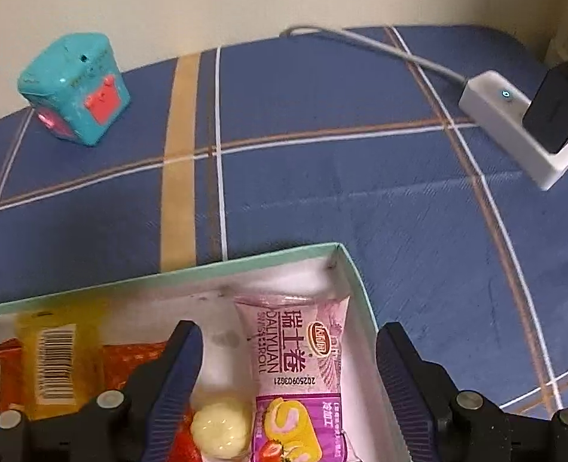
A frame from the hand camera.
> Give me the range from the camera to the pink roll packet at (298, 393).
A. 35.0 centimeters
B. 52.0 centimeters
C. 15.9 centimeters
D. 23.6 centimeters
C.
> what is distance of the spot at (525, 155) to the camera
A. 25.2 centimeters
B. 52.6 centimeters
A.
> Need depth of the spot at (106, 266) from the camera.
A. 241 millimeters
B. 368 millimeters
A.
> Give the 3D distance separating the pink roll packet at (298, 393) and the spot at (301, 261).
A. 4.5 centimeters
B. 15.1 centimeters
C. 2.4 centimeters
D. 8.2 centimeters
D.
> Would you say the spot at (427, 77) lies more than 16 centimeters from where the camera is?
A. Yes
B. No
A.
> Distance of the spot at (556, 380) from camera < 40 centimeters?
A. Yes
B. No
A.
